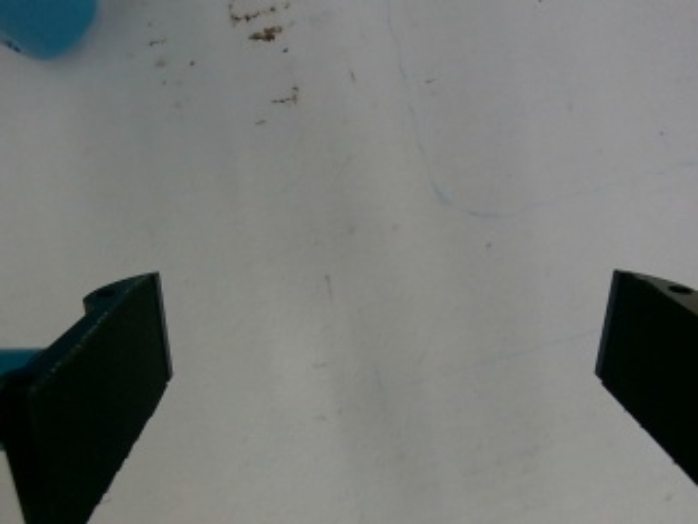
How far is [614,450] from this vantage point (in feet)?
0.841

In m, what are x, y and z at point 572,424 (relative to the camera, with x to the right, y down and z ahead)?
(0.118, 0.086, 0.254)

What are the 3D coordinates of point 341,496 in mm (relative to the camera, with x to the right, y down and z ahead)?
(-4, 121, 244)

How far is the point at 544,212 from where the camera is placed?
0.249m

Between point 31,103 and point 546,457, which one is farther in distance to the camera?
point 546,457

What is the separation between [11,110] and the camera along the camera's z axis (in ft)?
0.735

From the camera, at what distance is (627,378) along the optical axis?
9.4 cm

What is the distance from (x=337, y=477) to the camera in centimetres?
24.3

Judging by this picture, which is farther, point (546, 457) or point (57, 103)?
point (546, 457)

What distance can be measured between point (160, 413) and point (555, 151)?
0.794 ft

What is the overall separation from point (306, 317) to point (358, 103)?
0.111 m

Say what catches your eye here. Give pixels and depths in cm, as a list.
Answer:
- bottle (27,22): 17.3 cm

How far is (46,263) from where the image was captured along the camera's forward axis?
228mm

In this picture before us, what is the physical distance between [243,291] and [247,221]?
35 millimetres

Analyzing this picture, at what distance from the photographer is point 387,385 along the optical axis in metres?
0.244

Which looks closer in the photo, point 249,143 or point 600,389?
point 249,143

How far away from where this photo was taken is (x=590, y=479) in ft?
0.839

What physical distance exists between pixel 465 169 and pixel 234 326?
0.465 ft
